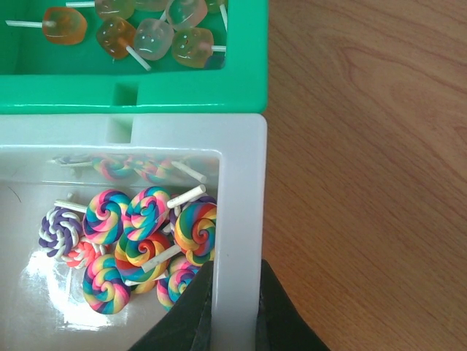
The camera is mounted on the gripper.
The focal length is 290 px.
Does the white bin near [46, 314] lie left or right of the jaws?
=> Left, I think.
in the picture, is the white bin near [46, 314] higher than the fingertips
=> No.
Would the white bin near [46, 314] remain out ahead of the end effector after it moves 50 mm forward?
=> no
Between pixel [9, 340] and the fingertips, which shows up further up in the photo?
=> In the photo, the fingertips appear further up.
